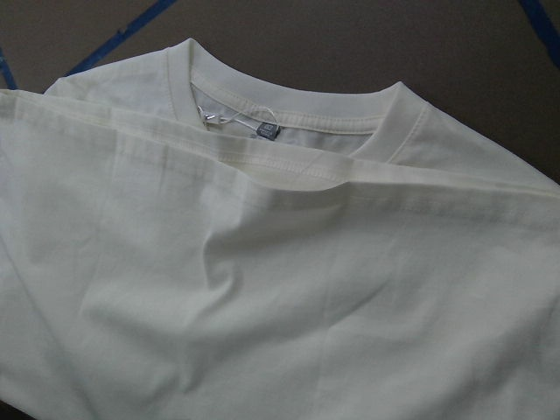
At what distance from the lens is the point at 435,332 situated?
268 millimetres

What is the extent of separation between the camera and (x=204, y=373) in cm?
32.3

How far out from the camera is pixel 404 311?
275 millimetres

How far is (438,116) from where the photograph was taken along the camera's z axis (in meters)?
0.266

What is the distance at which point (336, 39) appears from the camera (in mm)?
286

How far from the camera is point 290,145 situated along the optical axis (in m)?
0.297

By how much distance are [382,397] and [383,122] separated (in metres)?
0.187

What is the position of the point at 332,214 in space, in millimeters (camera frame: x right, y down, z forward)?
(36, 4, 289)

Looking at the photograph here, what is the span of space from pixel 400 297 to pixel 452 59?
161 mm

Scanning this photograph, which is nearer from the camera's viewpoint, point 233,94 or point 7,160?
point 233,94

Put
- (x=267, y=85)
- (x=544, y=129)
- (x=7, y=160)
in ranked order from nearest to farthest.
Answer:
1. (x=544, y=129)
2. (x=267, y=85)
3. (x=7, y=160)

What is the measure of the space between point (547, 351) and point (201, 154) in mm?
269

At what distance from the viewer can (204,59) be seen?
1.034 feet

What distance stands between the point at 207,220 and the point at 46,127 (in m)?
0.181

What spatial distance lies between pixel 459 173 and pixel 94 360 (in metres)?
0.336

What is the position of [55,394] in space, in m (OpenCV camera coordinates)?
(-0.208, 0.171, 0.371)

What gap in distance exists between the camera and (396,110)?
0.275 metres

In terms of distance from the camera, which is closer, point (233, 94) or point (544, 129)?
point (544, 129)

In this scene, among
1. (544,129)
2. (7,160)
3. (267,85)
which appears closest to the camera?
(544,129)

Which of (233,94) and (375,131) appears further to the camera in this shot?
(233,94)

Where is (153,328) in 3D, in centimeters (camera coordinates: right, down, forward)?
(-10.6, 10.0, 33.7)

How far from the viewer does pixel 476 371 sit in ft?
0.840

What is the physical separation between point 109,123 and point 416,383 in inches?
12.22
